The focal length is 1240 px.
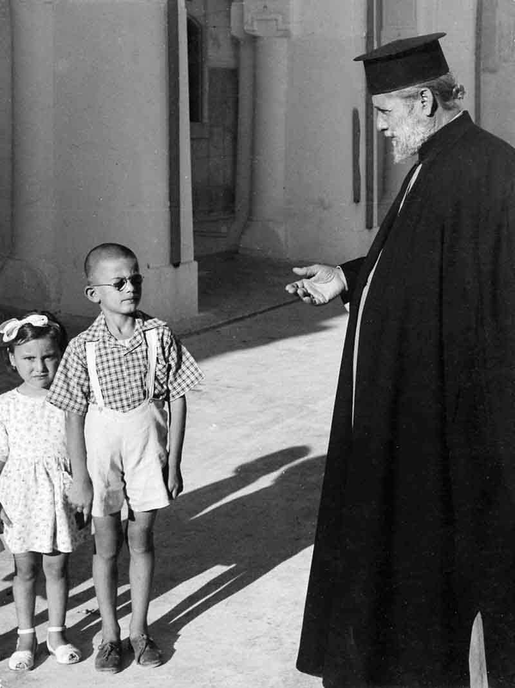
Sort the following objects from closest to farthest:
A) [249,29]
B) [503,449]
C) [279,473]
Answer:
[503,449]
[279,473]
[249,29]

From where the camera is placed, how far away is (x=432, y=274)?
3375 millimetres

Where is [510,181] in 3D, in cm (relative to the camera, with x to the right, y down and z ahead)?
(69, -44, 336)

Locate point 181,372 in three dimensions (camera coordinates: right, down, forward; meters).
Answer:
(-0.24, 0.09, 3.89)

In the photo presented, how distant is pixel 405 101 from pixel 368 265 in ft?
1.56

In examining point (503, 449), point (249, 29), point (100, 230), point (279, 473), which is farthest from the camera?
point (249, 29)

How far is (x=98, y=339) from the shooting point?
3805 millimetres

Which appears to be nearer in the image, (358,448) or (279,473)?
(358,448)

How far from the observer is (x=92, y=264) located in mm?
3771

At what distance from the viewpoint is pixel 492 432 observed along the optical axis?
3.38 meters

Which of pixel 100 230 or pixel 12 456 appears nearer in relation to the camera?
pixel 12 456

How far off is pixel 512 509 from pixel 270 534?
1.93m

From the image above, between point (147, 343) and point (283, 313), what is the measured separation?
6.61m

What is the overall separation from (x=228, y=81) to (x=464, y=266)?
14394 millimetres

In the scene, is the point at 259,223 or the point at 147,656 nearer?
the point at 147,656

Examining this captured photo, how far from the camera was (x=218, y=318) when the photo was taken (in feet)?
32.5

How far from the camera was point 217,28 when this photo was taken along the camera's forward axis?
16.9 meters

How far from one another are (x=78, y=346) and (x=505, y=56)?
1574cm

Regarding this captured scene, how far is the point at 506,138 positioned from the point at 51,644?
53.4 ft

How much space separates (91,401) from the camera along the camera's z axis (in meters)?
3.81

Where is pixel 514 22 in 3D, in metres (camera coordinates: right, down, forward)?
(3.80, -4.75, 18.28)

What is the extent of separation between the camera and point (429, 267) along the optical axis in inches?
133

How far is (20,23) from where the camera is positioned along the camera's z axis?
9.30 meters
